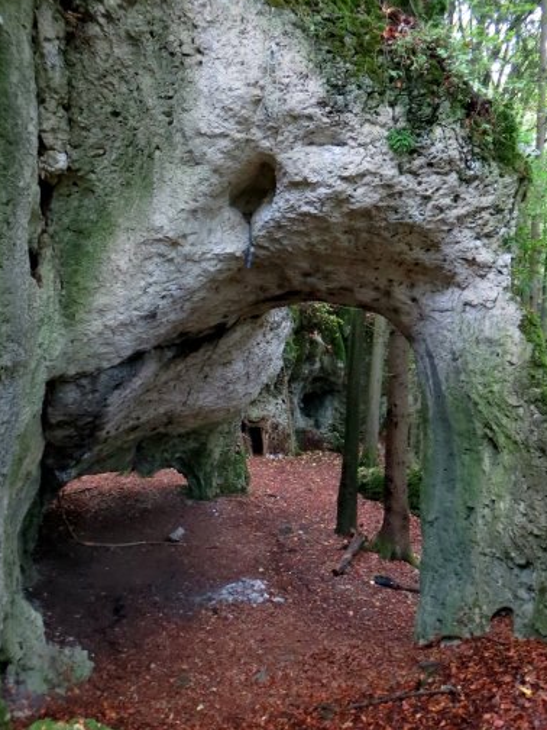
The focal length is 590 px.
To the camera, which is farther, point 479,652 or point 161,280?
point 161,280

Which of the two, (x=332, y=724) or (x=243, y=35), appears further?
(x=243, y=35)

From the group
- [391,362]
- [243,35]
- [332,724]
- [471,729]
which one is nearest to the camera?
[471,729]

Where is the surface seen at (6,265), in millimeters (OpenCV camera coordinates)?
(-2109, -782, 4624)

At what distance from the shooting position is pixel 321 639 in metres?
7.04

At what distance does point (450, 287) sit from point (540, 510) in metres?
2.32

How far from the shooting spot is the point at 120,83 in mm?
5650

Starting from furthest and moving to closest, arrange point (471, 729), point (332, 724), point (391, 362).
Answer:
point (391, 362), point (332, 724), point (471, 729)

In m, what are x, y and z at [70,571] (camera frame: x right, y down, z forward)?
(-3.21, 3.25, 9.14)

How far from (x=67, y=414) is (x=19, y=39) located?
3.58 meters

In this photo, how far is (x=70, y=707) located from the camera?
17.3ft

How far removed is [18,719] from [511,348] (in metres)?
5.40

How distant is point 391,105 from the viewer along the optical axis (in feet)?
18.5

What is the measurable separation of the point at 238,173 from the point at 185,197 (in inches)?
23.3

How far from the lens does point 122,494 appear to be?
1257 centimetres

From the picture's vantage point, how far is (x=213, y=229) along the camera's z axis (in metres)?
6.15

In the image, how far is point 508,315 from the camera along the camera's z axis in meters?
5.75

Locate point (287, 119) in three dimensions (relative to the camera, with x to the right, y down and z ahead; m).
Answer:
(0.13, -2.31, 5.59)

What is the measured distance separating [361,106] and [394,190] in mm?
829

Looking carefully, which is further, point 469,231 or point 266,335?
point 266,335

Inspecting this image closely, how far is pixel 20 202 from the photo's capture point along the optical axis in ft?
15.5

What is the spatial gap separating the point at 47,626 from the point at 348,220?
6.27 m

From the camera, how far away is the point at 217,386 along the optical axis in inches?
386
